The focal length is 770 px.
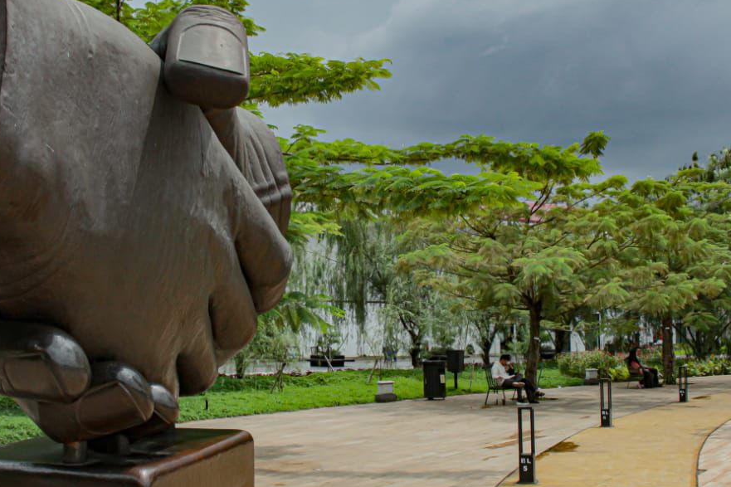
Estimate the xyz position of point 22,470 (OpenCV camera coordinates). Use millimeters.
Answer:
(-1305, 865, 2826)

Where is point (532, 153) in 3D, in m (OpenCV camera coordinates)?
(2.02, -1.09, 9.46)

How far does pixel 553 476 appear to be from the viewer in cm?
875

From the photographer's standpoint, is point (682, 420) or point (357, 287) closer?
point (682, 420)

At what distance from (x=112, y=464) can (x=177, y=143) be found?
127cm

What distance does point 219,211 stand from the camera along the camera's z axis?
3273 millimetres

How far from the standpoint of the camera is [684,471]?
355 inches

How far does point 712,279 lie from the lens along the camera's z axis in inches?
783

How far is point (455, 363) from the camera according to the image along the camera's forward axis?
23.2m

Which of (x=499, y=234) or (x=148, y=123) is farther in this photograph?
(x=499, y=234)

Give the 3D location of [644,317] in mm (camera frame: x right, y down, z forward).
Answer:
(11951, 3189, 33311)

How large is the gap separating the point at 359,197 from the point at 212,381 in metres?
5.01

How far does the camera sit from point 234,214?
340 cm

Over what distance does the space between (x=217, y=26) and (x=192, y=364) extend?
1.52 meters

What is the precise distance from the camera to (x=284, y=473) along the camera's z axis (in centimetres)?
898

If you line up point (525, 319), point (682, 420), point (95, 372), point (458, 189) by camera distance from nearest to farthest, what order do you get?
1. point (95, 372)
2. point (458, 189)
3. point (682, 420)
4. point (525, 319)

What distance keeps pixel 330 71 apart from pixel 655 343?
3776 cm

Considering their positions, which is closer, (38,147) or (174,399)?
(38,147)

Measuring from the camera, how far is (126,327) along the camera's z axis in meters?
2.86

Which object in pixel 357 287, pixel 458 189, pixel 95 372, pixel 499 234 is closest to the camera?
pixel 95 372

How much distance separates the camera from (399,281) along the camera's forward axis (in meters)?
25.6

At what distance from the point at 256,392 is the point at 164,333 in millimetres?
16753

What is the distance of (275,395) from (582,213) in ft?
27.6
